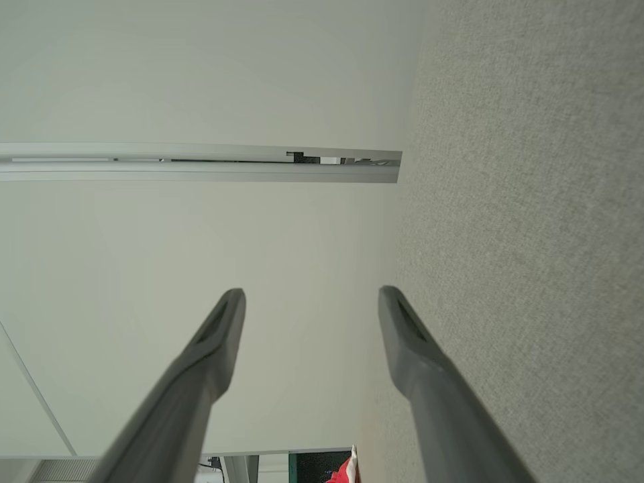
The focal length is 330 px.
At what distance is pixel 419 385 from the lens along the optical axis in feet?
0.249

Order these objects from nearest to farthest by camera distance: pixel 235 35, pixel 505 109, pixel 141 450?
pixel 141 450 → pixel 505 109 → pixel 235 35

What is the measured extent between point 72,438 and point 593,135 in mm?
1241

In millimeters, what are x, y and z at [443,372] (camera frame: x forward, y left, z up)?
(74, -27, -29)

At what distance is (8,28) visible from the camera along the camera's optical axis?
0.455 m

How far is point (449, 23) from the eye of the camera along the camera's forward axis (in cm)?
27.2

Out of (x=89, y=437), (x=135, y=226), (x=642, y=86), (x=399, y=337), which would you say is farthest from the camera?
(x=89, y=437)

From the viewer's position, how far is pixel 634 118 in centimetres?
11.4

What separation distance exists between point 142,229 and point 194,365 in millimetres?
636

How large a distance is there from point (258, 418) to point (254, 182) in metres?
0.667

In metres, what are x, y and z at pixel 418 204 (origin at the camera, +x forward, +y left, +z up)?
(0.317, -0.092, 0.035)

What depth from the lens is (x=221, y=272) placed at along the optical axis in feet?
2.243

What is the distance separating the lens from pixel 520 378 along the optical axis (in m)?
0.169

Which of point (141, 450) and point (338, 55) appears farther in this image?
point (338, 55)

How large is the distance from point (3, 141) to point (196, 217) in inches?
13.44

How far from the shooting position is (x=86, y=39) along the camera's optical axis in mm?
481

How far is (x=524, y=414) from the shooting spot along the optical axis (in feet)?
0.543

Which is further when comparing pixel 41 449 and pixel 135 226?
pixel 41 449

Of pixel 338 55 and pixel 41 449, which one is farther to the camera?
pixel 41 449

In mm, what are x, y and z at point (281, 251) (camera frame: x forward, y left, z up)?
(677, 84, -21)

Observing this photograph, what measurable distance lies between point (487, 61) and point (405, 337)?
0.205 m

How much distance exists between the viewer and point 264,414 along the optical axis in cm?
89.3

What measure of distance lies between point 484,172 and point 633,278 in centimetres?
11.0
